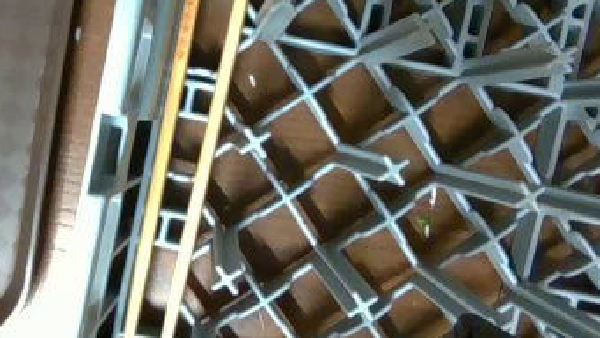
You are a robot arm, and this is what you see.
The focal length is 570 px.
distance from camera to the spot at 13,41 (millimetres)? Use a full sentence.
The spot at 13,41 lies at roughly 280 mm from the camera.
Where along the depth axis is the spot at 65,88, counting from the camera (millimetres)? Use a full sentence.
In camera coordinates, the spot at 65,88 has a depth of 289 mm.
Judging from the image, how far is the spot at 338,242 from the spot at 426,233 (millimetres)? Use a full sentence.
The segment joining the spot at 338,242 and the spot at 426,233 has a length of 51 mm.
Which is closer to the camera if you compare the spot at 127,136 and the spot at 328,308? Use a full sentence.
Comparing the spot at 127,136 with the spot at 328,308, the nearer to the camera is the spot at 127,136.
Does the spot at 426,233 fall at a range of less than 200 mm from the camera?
no
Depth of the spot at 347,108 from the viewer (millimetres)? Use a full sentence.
The distance from the camera to the spot at 347,108 is 311 mm.
